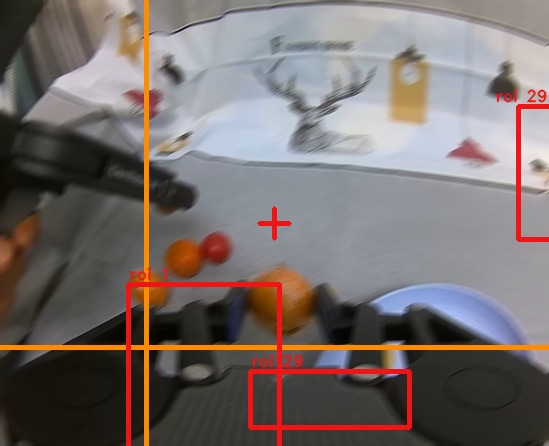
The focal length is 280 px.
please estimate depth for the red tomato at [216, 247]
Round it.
About 28 centimetres

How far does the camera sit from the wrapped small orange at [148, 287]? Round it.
About 24 centimetres

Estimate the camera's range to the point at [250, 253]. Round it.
About 29 centimetres

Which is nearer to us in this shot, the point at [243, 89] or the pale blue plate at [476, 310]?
The pale blue plate at [476, 310]

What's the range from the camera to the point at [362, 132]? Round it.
About 40 centimetres

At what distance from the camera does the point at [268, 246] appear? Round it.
About 30 centimetres

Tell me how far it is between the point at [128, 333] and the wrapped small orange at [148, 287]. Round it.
About 18 centimetres

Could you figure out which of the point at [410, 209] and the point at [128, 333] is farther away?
The point at [410, 209]

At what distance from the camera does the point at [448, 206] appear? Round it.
About 29 centimetres

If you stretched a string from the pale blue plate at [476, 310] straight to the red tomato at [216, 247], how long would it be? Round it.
About 25 centimetres

